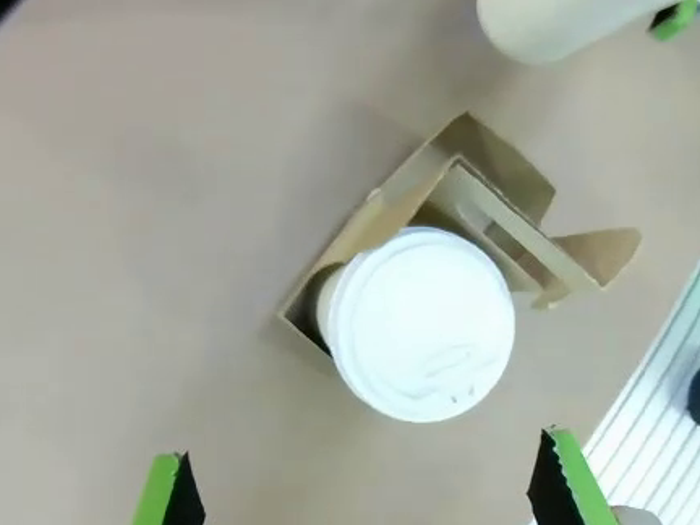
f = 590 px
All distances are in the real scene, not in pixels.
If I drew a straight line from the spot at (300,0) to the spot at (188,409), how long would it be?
They're about 334 mm apart.
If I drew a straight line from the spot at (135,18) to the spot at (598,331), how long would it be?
They're about 465 mm apart.
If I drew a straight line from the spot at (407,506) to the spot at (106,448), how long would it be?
They're about 238 mm apart.
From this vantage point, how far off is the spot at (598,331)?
476 mm, roughly.
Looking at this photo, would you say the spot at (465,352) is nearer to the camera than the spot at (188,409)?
Yes
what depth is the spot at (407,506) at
It's roughly 434 mm from the lens.
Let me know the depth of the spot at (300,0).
That's 450 mm.
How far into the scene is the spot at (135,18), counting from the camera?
It's 426 mm away.
